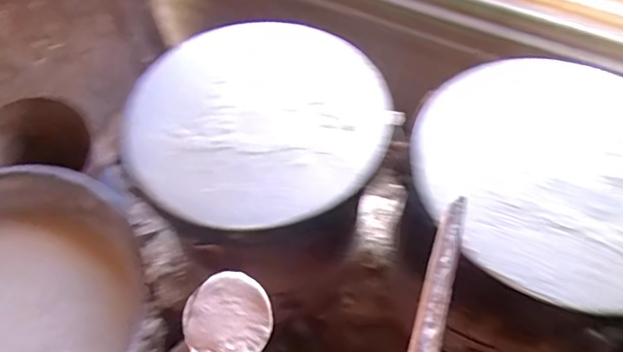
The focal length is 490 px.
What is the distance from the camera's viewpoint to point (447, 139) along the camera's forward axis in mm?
701

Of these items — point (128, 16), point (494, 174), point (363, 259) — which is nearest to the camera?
point (494, 174)

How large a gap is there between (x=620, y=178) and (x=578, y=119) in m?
0.096

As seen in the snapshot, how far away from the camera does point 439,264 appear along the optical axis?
391 millimetres

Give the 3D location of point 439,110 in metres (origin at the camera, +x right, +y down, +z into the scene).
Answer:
(0.185, -0.095, 0.728)

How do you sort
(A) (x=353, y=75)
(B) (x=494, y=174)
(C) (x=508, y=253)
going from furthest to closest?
(A) (x=353, y=75) → (B) (x=494, y=174) → (C) (x=508, y=253)

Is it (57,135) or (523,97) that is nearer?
(523,97)

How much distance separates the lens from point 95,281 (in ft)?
2.637

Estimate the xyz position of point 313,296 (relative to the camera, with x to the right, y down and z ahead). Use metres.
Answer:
(0.002, 0.225, 0.920)

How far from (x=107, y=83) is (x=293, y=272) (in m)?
1.123

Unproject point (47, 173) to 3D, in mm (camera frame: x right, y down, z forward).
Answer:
(-470, -5, 849)

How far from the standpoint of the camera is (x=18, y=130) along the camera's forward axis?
1.287 meters

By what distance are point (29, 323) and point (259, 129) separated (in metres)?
0.504

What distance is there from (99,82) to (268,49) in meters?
1.040

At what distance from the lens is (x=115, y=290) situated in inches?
31.52

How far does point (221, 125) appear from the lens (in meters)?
0.699

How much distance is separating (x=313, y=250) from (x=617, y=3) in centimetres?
114.7

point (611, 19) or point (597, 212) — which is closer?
point (597, 212)

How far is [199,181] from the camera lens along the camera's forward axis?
64.9cm

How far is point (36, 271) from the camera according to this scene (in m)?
0.814

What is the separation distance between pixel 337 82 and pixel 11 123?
37.71 inches
